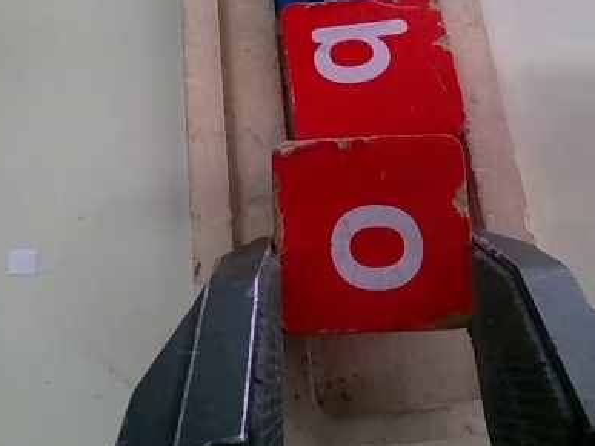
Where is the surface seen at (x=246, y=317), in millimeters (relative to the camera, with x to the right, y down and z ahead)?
(-6, 11, 73)

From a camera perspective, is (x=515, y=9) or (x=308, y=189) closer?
(x=308, y=189)

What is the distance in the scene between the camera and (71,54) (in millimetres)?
127

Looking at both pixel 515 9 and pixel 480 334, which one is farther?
pixel 515 9

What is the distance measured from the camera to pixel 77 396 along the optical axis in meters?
0.11

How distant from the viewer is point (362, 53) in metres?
0.12

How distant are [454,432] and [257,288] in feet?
0.14

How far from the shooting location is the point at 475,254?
9.1cm

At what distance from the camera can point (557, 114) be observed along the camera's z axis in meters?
0.12

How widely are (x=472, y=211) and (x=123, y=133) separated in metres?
0.07

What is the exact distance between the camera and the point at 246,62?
0.395 ft

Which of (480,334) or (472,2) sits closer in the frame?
(480,334)

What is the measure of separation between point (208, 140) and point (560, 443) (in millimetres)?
80

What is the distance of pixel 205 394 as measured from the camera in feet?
0.21

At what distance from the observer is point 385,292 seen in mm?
93

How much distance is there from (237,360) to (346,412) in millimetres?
41

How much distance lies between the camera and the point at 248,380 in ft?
0.21

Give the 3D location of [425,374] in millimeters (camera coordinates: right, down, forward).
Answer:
(22, 26, 103)

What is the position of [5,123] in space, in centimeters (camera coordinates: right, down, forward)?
(-5.9, -2.0, 12.3)

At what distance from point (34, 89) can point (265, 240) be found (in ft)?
0.21
